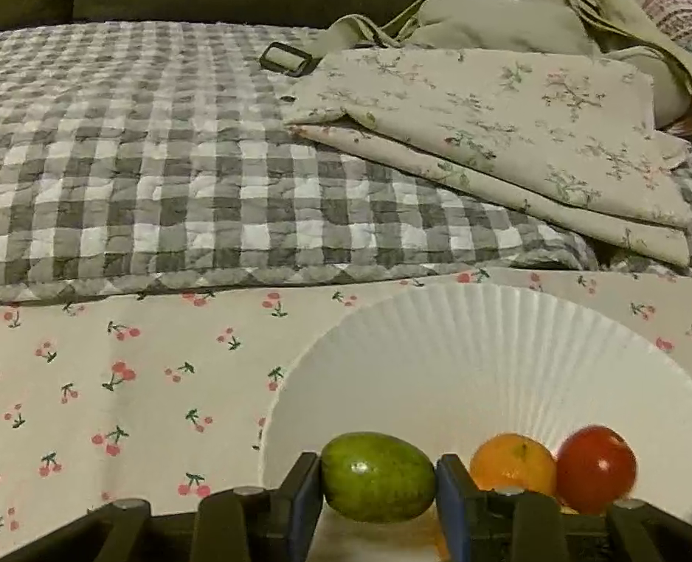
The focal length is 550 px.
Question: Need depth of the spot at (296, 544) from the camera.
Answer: 10.2cm

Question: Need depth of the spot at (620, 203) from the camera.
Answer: 35.7cm

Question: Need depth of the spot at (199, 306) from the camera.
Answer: 28.8cm

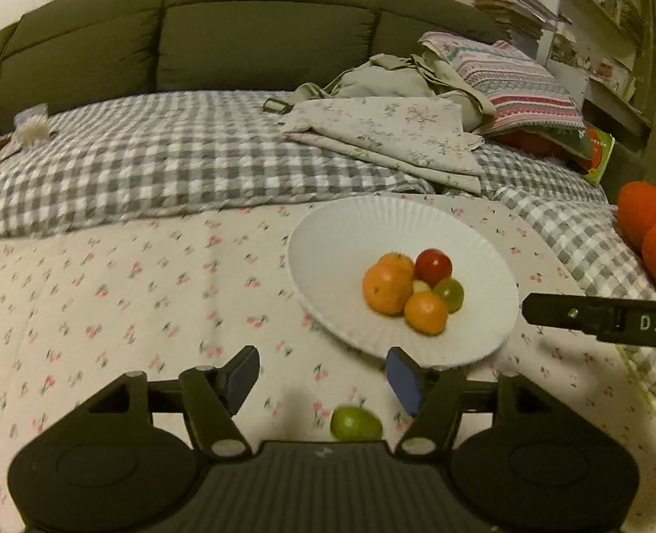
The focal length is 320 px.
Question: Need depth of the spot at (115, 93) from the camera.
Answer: 62.7cm

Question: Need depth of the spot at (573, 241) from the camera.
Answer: 33.5cm

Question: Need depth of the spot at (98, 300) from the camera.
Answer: 24.7cm

